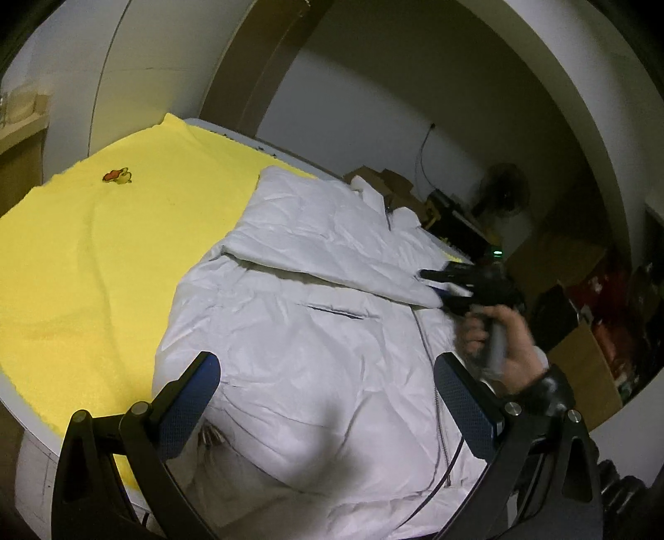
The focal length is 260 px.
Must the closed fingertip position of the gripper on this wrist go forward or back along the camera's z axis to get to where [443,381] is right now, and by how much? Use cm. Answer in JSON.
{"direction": "back", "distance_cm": 2.5}

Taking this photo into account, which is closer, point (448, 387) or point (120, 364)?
point (448, 387)

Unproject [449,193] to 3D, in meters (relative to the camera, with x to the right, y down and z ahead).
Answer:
(1.039, -0.744, 1.957)

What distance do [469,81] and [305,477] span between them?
2.319m

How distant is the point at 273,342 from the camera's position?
23.2cm

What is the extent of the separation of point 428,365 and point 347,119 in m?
1.917

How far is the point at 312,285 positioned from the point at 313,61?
196.1cm

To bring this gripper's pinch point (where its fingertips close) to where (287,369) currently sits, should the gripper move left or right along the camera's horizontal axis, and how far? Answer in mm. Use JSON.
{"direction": "left", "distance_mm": 38}

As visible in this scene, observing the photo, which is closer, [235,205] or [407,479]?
[407,479]

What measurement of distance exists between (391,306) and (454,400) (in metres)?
0.276

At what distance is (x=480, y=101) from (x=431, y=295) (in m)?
2.017

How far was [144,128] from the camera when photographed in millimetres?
439

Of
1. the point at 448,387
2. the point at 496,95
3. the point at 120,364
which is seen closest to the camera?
the point at 448,387

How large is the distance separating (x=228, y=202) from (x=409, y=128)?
5.936 ft

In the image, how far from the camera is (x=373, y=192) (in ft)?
2.110

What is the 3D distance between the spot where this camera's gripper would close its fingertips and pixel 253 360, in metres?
0.111

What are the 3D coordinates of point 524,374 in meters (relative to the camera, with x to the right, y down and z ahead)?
(0.284, 0.138, 0.272)

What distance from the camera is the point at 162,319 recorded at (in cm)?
22.7

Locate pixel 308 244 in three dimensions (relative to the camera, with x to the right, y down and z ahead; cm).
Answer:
(-2.7, -4.5, 32.7)

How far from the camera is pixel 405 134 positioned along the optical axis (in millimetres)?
1705

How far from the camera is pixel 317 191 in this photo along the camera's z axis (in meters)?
0.479

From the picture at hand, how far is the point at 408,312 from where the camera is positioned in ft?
1.250

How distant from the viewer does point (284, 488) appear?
14.7 centimetres

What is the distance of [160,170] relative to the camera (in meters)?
0.384

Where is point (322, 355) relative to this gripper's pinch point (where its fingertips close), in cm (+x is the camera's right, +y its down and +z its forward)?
(-0.7, 4.2, 11.9)

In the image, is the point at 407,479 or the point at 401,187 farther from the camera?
the point at 401,187

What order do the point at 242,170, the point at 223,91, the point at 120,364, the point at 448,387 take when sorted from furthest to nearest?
the point at 223,91 → the point at 242,170 → the point at 120,364 → the point at 448,387
